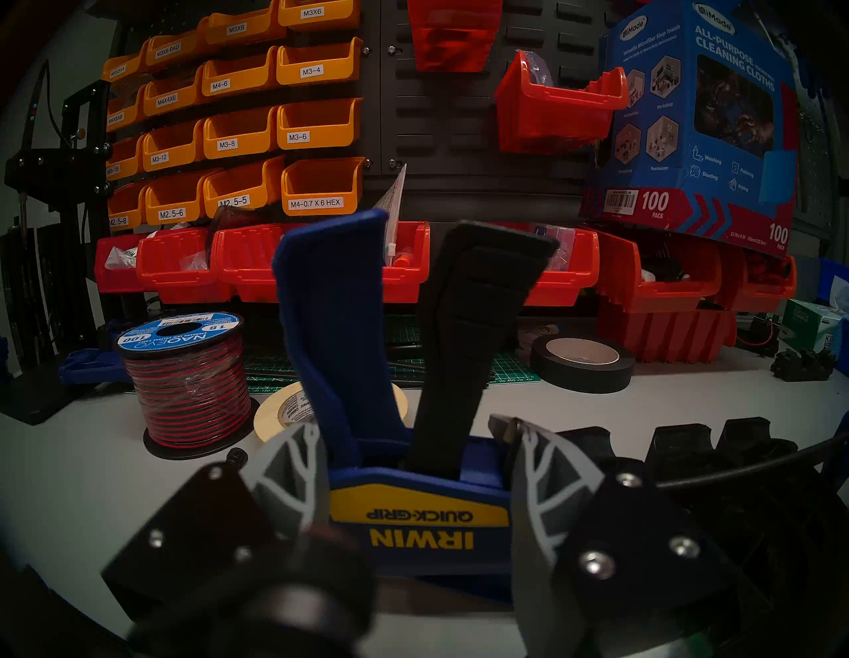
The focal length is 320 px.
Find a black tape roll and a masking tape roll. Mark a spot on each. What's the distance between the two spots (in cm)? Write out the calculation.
Black tape roll: at (588, 364), depth ≈ 31.8 cm
Masking tape roll: at (287, 407), depth ≈ 24.8 cm
Difference across the image ≈ 27.6 cm
Depth difference = 31.8 - 24.8 = 7.0 cm
Straight-line distance = √(difference across the image² + depth difference²) = √(27.6² + 7.0²) = 28.5 cm
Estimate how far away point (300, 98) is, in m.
0.39
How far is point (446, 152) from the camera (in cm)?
42.0
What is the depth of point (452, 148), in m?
0.42
